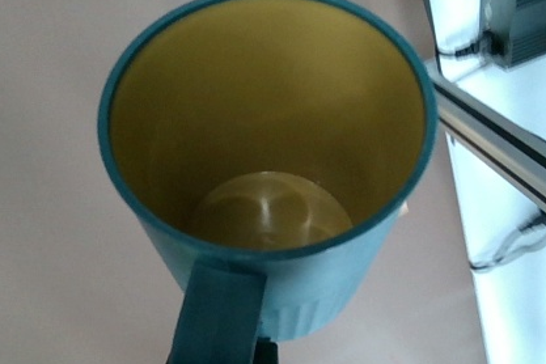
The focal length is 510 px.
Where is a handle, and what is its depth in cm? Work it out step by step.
Location: (215, 339)
Edge pixels: (177, 325), (256, 338)
Span in pixels = √((256 − 177)² + (338 − 325)²) = 80 px
Real span ≈ 1.8 cm
Distance = focal length × real span / span in pixels = 510 × 1.8 / 80 = 11.5 cm
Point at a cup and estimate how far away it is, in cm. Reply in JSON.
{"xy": [267, 126], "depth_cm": 19.1}
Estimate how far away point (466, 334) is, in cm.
105.4
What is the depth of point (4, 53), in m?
0.479
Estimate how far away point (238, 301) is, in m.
0.114
